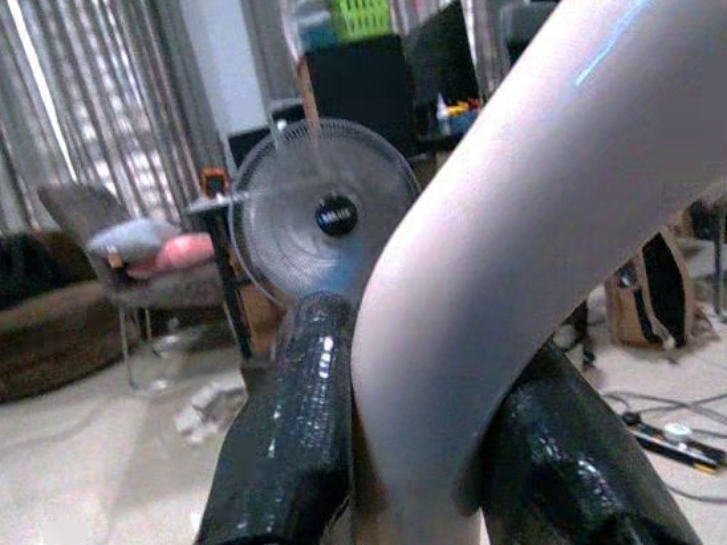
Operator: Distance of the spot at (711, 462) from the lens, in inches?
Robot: The spot at (711, 462) sits about 39.8 inches away.
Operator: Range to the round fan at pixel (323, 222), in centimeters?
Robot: I'd say 114.4 centimeters.
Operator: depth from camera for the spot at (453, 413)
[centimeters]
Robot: Approximately 6.4 centimeters.
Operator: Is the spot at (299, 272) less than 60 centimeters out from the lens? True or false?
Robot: false
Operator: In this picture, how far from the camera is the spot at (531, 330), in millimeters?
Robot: About 64 millimeters from the camera.
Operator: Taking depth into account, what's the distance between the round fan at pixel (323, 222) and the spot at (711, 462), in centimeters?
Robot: 89.0 centimeters
